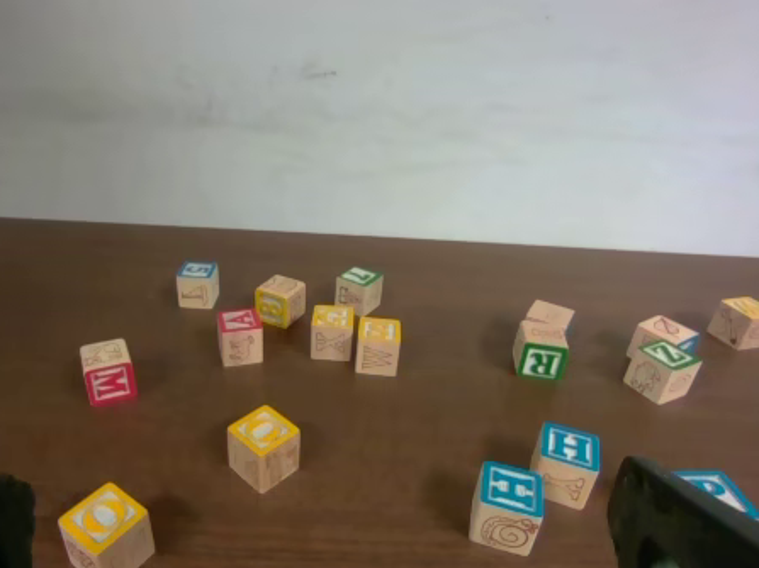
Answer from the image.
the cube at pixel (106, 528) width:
0.04 metres.
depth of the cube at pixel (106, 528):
0.25 metres.
